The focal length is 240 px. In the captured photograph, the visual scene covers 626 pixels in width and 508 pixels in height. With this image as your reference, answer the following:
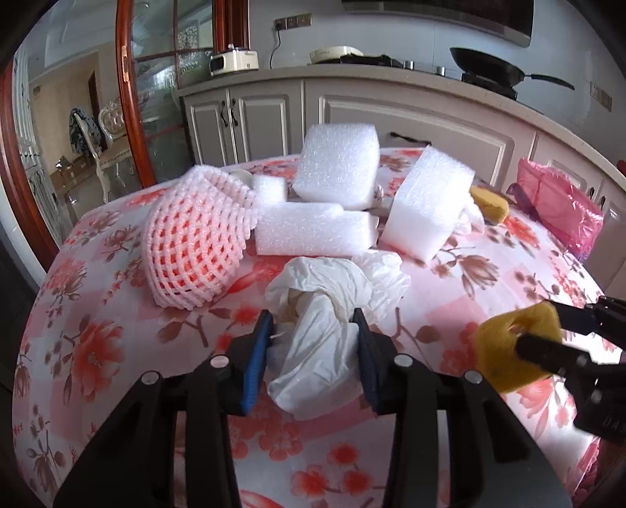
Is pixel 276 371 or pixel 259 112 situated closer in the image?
pixel 276 371

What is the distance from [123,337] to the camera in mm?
146

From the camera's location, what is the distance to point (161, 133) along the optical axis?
108.7 cm

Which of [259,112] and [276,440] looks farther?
[259,112]

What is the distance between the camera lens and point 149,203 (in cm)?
31.4

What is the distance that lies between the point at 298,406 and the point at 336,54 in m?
1.103

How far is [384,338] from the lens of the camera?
95 mm

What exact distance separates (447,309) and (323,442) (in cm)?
13.5

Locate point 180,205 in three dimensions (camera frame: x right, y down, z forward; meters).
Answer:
(-0.077, -0.030, 0.124)

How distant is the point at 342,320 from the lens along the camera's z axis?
111 millimetres

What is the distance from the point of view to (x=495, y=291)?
0.178 meters

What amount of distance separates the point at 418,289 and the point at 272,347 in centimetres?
13.4

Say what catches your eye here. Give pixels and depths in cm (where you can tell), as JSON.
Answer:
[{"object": "pink net sleeve", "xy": [192, 242]}, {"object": "crumpled white plastic bag", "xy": [321, 313], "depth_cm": 10.1}, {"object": "flowered counter", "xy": [98, 321]}]

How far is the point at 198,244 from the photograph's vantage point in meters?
0.134

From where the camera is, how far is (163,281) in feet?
0.436

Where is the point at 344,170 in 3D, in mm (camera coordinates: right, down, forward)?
(26, -67, 180)

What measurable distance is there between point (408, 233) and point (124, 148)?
2.653 m

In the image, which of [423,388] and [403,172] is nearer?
[423,388]
